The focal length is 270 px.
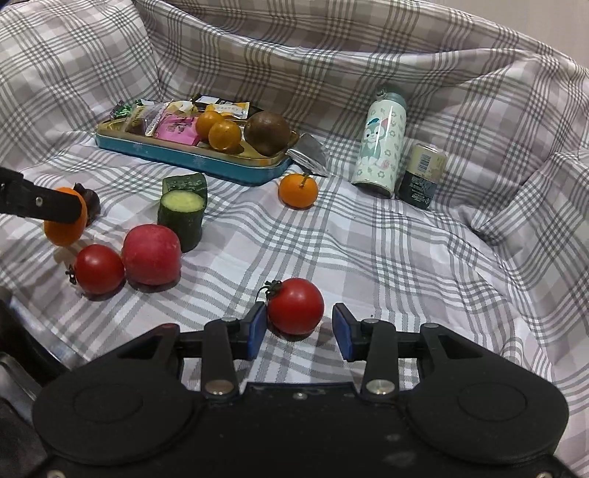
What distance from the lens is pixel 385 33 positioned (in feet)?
1.135

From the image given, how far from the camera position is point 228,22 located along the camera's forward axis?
386 mm

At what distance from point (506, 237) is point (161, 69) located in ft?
2.239

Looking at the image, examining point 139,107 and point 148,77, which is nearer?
point 139,107

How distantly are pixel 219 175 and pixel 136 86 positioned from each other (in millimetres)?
321

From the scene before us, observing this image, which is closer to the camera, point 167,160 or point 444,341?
point 444,341

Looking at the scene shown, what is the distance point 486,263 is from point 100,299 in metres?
0.392

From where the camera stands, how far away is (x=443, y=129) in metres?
0.383

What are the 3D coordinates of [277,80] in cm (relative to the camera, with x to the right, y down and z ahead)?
(-4.5, -28.9, 43.4)

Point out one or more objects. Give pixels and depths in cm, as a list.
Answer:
- small tomato (295,305): 13.6 cm
- foil packet (309,151): 38.8 cm
- red apple (151,254): 15.1 cm

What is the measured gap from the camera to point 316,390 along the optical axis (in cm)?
5.6

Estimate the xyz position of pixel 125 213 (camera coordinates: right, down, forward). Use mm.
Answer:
(-159, -25, 211)

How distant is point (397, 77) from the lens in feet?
1.189

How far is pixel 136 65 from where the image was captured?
37.6 cm

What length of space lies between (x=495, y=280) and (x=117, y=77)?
0.666 meters

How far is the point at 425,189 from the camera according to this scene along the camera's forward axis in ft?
1.243

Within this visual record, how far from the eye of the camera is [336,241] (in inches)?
10.25
